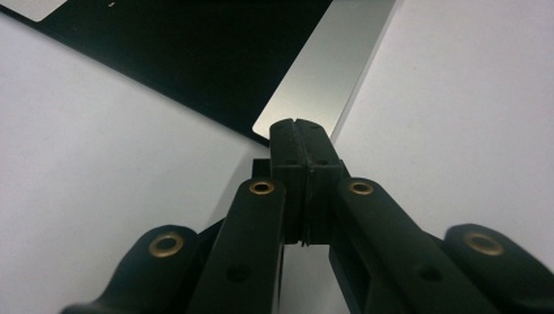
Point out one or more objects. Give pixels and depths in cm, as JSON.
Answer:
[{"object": "black panel", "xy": [196, 52], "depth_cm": 12.8}]

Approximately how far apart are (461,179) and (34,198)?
0.160 meters

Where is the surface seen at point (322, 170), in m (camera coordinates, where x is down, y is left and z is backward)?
(0.004, -0.012, -0.078)

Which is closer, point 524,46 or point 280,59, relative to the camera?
point 280,59

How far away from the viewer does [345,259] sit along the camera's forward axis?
0.240ft

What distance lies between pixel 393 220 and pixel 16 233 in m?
0.112

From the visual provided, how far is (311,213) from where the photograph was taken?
82mm

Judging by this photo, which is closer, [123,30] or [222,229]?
[222,229]

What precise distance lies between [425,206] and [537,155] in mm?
65

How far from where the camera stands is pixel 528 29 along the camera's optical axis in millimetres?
164

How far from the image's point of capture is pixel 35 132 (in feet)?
0.340

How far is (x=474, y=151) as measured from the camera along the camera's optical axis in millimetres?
124

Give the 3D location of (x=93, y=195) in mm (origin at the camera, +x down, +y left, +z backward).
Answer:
(13, 63, -97)

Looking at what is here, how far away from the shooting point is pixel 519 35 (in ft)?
0.527

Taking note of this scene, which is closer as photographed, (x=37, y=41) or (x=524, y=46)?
(x=37, y=41)

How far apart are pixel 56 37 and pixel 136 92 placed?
0.150ft

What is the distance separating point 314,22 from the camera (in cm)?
14.5

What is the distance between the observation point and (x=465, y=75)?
14.3 cm
